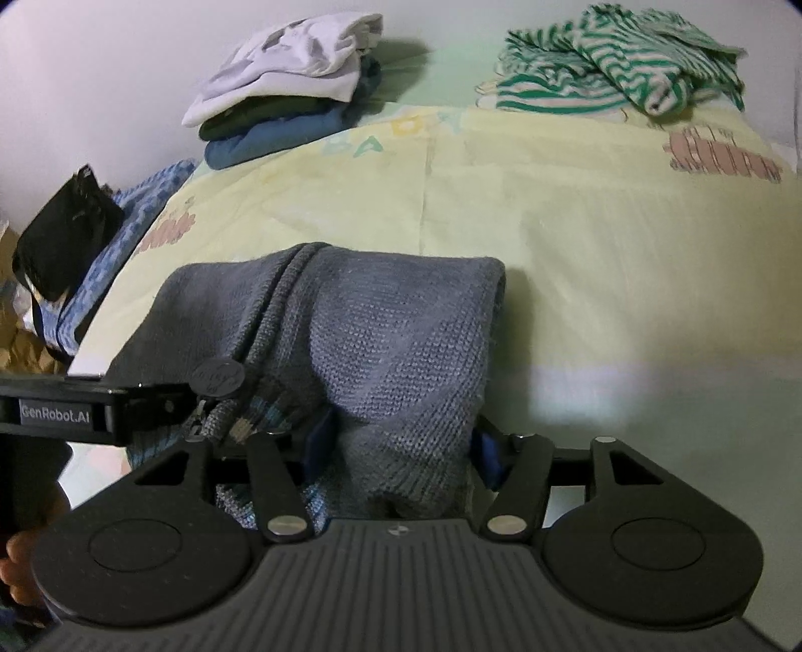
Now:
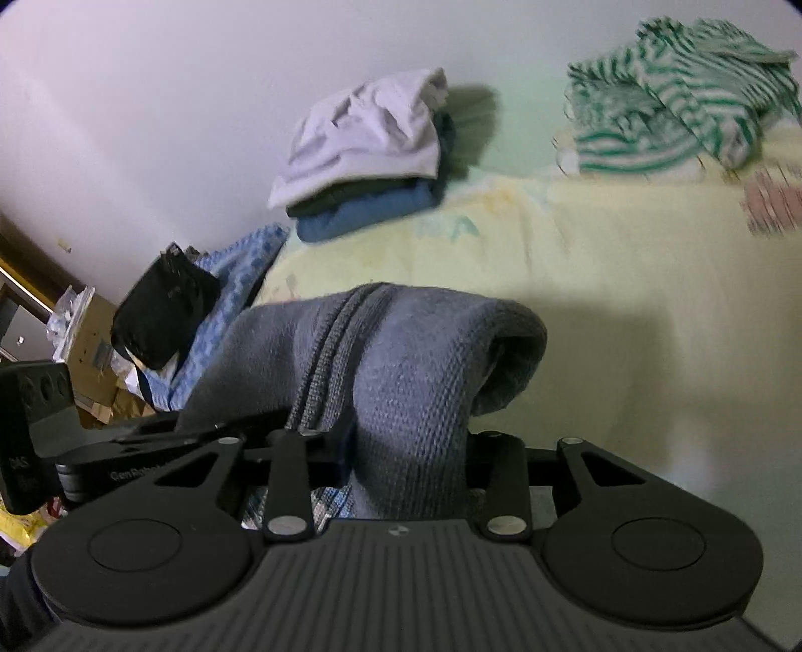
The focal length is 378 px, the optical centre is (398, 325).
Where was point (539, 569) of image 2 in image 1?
on the gripper
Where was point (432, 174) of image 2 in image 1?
[346, 100]
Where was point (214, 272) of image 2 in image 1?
[122, 204]
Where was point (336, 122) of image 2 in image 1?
[266, 48]
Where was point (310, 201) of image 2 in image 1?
[222, 119]
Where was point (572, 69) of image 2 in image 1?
[510, 34]
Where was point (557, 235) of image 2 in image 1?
[463, 153]
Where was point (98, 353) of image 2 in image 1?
[3, 292]
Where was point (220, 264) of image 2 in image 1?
[129, 197]
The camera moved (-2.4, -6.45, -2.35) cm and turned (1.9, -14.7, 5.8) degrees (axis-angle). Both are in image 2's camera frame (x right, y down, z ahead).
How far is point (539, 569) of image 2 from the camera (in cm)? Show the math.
Match in image 1: it moves with the camera, so can't triangulate
Depth by eye ≈ 4.5 cm
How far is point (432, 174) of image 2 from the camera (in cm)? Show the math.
Match in image 1: (346, 100)
Lens distortion: too large to triangulate
Depth by eye ≈ 38.9 cm
